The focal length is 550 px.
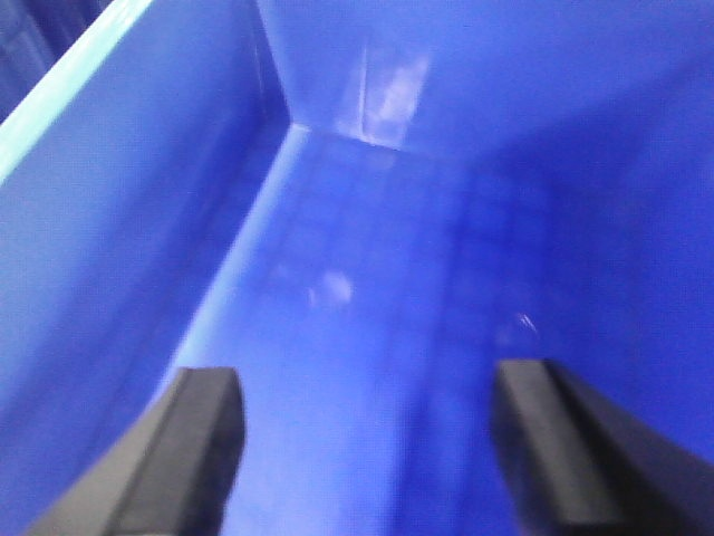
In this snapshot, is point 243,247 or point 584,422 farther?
point 243,247

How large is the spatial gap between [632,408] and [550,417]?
0.293 meters

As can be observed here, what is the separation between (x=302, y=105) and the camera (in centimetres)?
45.5

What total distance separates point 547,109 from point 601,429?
1.150 feet

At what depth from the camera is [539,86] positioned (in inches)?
15.22

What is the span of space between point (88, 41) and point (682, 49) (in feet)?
1.105

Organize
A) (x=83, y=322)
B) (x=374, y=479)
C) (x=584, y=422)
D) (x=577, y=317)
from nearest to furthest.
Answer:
(x=584, y=422) → (x=83, y=322) → (x=374, y=479) → (x=577, y=317)

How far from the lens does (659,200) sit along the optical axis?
38.5cm

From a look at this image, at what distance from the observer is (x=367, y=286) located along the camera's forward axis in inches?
15.58

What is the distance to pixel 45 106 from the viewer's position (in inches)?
9.66

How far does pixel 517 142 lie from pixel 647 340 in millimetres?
170

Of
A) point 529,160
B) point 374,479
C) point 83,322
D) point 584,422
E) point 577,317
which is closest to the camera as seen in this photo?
point 584,422

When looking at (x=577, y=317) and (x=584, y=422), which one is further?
(x=577, y=317)

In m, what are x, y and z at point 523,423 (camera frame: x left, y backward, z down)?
(-0.029, -0.098, 0.031)

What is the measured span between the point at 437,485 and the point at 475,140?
0.255 m

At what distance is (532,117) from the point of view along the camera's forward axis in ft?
1.334

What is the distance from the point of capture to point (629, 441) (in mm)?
84

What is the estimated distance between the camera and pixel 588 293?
0.401 meters

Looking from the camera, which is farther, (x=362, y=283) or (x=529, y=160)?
(x=529, y=160)

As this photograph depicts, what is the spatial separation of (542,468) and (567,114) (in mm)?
358

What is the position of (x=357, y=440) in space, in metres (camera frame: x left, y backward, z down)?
(0.000, -0.335, 0.115)

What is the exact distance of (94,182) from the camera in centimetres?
27.4

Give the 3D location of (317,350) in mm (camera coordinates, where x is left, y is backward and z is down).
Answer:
(26, -366, 66)
